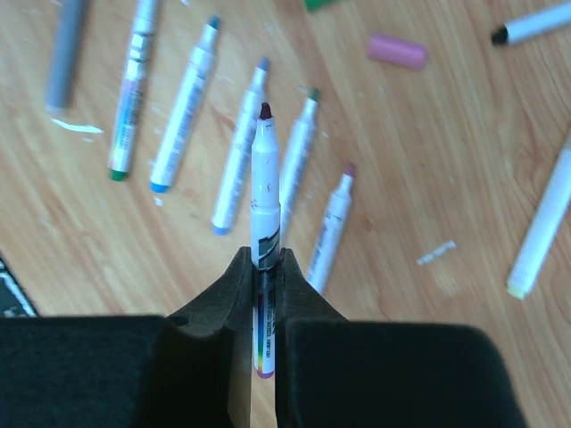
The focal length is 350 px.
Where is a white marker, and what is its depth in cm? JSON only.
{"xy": [189, 98], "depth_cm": 20.6}
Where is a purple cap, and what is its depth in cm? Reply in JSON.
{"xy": [401, 53], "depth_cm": 18.8}
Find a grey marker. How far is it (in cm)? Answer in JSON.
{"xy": [68, 37], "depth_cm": 20.5}
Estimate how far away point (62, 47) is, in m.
0.206
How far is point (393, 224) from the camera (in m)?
0.222
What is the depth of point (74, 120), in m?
0.227
